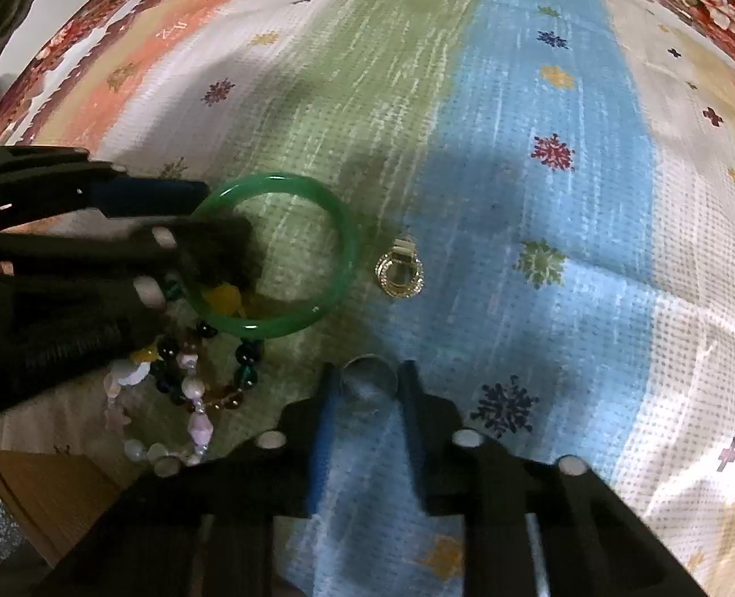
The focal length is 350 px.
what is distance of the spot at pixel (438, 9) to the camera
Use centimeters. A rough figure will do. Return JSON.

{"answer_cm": 18}

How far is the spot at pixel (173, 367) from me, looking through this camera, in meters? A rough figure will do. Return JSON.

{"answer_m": 0.13}

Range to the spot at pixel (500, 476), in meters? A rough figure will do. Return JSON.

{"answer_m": 0.07}

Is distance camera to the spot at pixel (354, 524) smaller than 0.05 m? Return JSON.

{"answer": false}

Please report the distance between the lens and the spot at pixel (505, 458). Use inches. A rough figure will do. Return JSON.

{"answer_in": 3}

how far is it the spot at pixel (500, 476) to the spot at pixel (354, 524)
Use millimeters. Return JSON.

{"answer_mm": 68}

